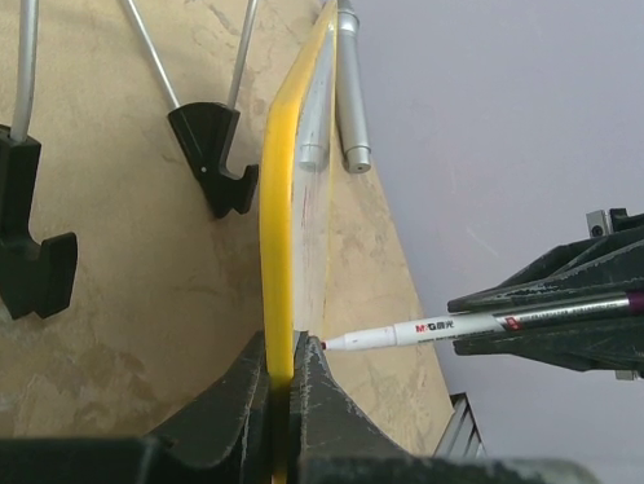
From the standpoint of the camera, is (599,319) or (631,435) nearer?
(599,319)

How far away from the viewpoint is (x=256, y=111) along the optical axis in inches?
16.40

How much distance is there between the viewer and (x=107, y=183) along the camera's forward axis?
249 millimetres

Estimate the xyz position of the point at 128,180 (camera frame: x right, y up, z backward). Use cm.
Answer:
(-10.1, 3.2, -26.2)

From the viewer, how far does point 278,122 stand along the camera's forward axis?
0.094 metres

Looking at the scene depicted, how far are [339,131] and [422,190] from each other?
160 millimetres

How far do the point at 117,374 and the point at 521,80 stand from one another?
1.928 ft

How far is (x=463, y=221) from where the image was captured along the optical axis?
2.183 ft

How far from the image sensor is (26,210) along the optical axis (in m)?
0.178

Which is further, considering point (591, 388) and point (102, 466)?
point (591, 388)

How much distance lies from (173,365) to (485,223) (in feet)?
1.655

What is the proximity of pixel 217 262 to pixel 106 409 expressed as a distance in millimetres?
120

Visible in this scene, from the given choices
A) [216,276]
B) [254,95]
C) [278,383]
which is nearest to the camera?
[278,383]

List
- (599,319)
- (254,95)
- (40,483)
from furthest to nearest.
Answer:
(254,95) → (599,319) → (40,483)

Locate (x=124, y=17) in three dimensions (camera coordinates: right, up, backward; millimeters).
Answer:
(-117, 133, -302)

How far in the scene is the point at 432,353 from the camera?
0.645m

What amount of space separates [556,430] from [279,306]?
67.7cm

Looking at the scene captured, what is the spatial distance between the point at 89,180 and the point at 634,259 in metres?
0.235

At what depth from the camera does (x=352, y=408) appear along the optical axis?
9.8 centimetres

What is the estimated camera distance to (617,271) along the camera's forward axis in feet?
0.616

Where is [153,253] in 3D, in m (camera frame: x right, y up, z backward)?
(-0.088, -0.006, -0.261)

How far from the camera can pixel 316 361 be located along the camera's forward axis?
12.5cm
